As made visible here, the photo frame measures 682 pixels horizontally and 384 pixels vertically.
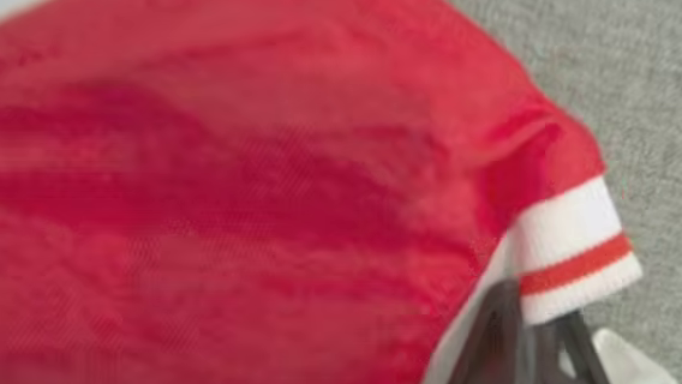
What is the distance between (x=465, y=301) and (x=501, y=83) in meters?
0.034

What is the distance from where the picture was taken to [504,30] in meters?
0.090

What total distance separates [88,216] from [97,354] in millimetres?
19

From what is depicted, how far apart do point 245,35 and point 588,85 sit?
5.1cm

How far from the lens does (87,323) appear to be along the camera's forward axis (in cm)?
9.0

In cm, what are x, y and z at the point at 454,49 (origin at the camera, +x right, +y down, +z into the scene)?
(1.7, -2.1, 8.9)

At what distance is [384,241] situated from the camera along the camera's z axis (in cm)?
8.9

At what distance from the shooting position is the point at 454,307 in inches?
3.50

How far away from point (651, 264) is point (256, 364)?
6.3 centimetres

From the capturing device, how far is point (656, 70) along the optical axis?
0.294 feet

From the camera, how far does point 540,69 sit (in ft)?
0.294

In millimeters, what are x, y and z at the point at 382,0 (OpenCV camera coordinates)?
(6, -28, 90)

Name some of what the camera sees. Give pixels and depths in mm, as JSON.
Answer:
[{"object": "garment", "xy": [99, 235], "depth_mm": 91}]

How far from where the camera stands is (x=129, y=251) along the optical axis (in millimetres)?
91

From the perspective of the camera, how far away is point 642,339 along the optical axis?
0.287 feet
